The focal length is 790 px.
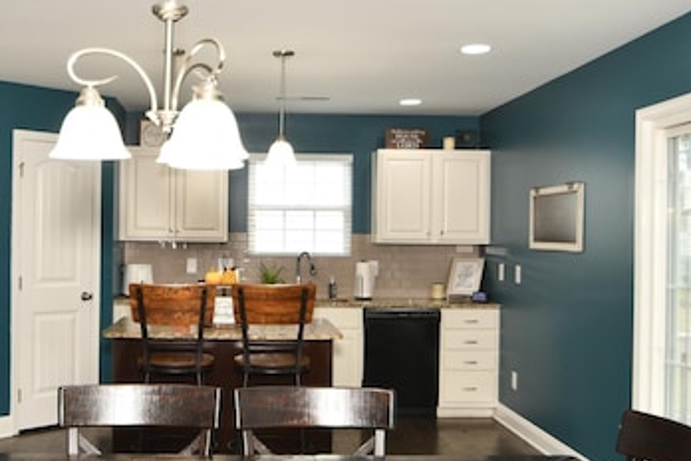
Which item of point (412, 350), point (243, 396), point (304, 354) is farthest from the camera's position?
point (412, 350)

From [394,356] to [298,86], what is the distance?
222cm

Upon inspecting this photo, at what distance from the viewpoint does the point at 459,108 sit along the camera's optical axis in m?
6.74

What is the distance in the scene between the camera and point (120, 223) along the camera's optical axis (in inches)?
248

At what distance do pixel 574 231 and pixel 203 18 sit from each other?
2681 mm

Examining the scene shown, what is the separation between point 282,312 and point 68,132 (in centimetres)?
218

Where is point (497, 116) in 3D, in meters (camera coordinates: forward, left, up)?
(6.74, -1.23, 0.94)

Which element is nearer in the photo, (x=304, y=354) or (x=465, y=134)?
(x=304, y=354)

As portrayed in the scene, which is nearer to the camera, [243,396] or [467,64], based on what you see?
[243,396]

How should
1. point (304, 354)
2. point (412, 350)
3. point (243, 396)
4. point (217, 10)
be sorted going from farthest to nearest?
1. point (412, 350)
2. point (304, 354)
3. point (217, 10)
4. point (243, 396)

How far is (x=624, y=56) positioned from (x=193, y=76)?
103 inches

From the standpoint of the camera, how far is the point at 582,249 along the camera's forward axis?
496 cm

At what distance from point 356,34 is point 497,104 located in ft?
8.90

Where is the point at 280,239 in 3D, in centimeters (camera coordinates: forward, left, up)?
(698, 58, -8)

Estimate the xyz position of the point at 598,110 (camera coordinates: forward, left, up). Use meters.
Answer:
(4.77, -1.44, 0.69)

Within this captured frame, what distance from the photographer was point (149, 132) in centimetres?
628

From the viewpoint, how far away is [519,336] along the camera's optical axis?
6036mm

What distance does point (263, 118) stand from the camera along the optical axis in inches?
273

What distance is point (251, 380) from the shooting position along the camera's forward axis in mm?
4114

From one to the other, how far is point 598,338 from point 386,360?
1926 millimetres

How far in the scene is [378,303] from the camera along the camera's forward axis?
20.8 ft

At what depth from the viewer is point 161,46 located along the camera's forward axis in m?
4.30

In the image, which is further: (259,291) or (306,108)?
(306,108)
